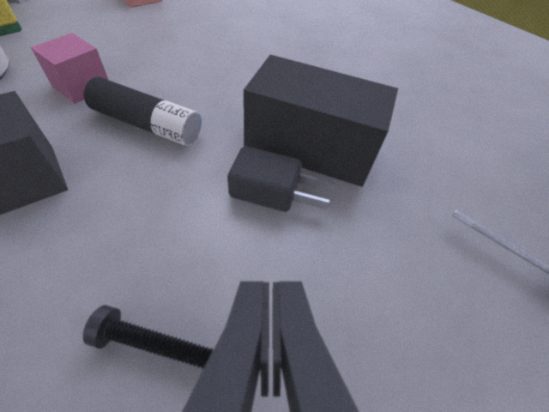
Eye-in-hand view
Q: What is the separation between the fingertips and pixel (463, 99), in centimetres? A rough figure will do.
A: 23 centimetres.
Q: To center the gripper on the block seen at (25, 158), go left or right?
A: Left.
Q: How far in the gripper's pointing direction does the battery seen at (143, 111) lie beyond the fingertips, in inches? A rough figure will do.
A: 4 inches.
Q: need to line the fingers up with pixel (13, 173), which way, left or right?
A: Left.
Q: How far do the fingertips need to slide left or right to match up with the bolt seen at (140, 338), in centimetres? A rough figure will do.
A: Left by 5 centimetres.
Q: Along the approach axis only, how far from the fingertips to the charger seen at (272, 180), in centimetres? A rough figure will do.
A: 7 centimetres.
